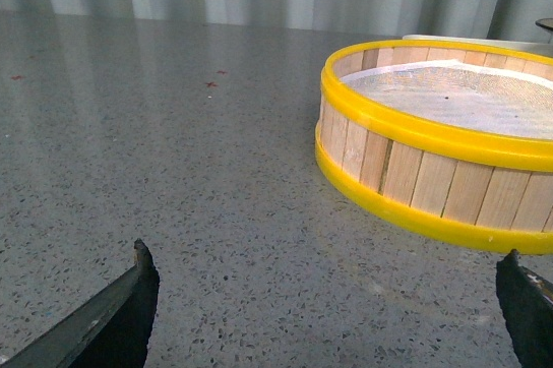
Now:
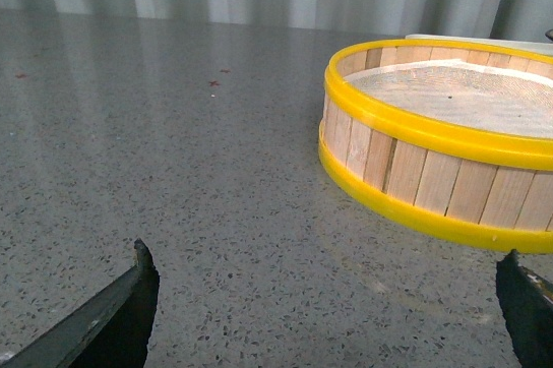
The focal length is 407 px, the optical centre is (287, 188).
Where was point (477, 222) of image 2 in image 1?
[473, 223]
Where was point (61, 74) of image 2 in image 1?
[57, 76]
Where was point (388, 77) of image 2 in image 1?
[385, 78]
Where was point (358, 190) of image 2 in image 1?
[354, 191]
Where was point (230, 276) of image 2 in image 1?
[225, 278]
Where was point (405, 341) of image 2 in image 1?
[400, 343]
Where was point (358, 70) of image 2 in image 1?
[354, 71]
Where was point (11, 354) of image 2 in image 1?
[5, 358]
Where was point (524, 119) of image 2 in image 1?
[520, 119]
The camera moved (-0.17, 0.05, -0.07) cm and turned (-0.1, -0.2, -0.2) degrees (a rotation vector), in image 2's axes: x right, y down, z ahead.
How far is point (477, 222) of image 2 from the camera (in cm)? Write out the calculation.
Match in image 1: (473, 223)
Lens distortion: small
Without the rotation = (473, 223) rotated by (0.1, 0.2, 0.2) degrees = (475, 223)
Parallax in x = 475 − 477 = -2 px, too small to triangulate
Estimated depth ≈ 21.9 cm
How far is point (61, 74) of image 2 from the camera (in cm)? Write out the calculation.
Match in image 1: (57, 76)
Lens distortion: small
Without the rotation = (57, 76) rotated by (0.1, 0.2, 0.2) degrees = (59, 75)
Parallax in x = 59 − 61 = -2 px, too small to triangulate
Estimated depth ≈ 45.1 cm
